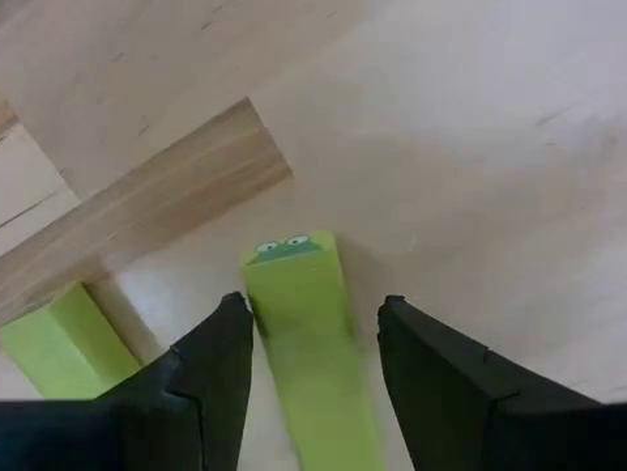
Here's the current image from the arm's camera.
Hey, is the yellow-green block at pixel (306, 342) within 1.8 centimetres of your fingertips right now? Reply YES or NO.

YES

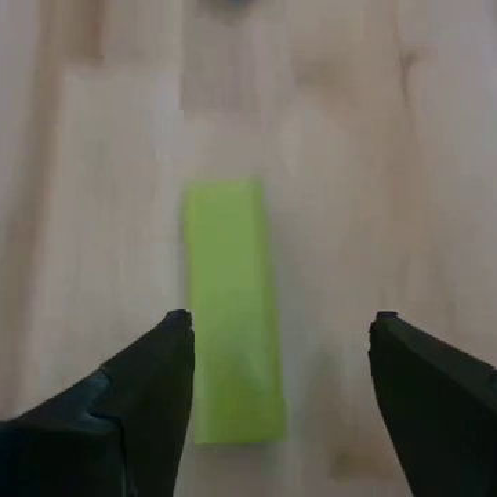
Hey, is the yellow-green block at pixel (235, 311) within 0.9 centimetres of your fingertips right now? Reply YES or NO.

NO

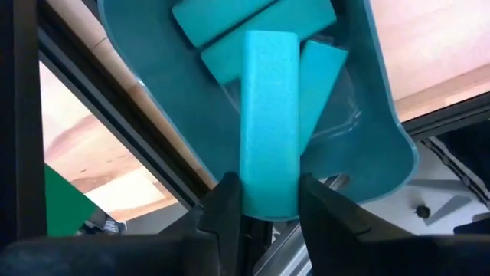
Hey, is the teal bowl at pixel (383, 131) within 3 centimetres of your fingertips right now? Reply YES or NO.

NO

